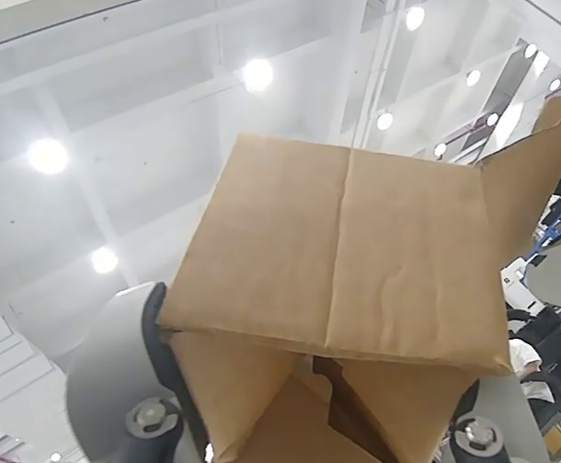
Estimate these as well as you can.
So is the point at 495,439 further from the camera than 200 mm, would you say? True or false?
False.
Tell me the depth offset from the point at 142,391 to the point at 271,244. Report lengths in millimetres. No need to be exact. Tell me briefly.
Close to 29 mm.
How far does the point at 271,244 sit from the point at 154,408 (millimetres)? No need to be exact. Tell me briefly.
Straight line: 52 mm.
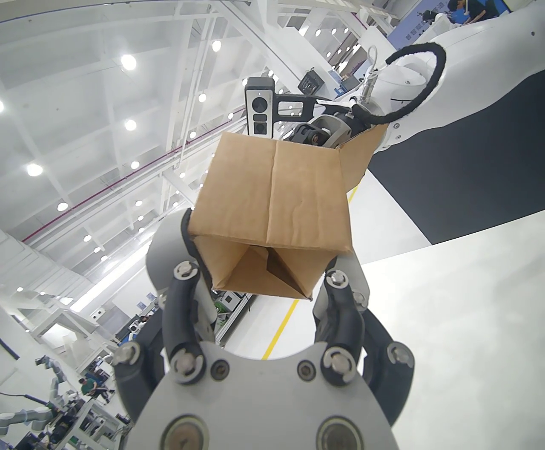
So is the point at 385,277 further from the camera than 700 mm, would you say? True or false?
False.
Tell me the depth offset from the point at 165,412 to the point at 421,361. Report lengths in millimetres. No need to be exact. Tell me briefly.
Close to 263 mm.
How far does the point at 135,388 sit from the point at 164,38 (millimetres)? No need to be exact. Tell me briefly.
Straight line: 5283 mm.
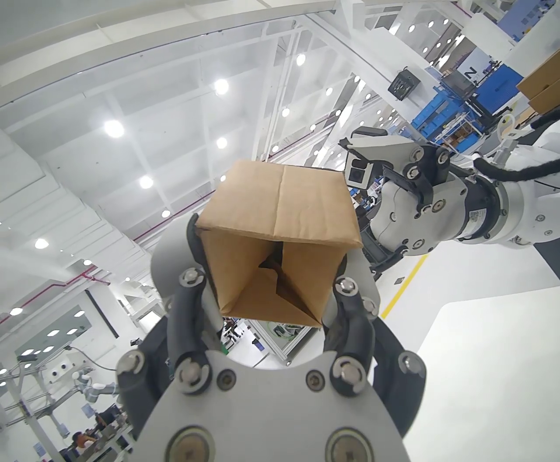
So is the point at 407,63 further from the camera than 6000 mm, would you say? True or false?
False.
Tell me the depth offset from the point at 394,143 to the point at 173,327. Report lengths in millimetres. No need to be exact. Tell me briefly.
Close to -84 mm.
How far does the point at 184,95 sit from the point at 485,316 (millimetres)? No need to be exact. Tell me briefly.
Straight line: 4138 mm.
